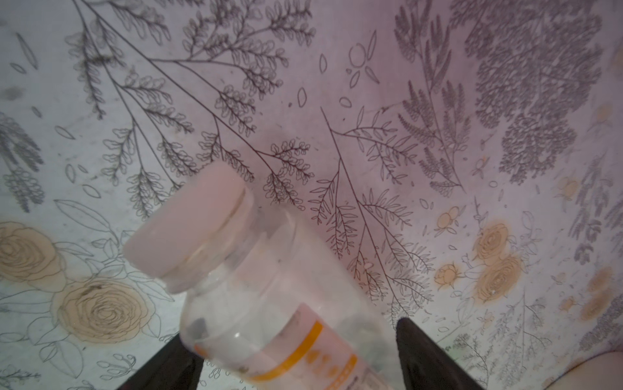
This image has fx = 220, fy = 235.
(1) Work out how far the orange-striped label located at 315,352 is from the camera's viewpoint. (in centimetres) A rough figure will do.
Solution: I'd say 7 cm.
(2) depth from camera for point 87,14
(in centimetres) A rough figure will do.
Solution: Looks like 7 cm.
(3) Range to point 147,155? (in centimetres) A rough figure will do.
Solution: Roughly 9 cm from the viewpoint.
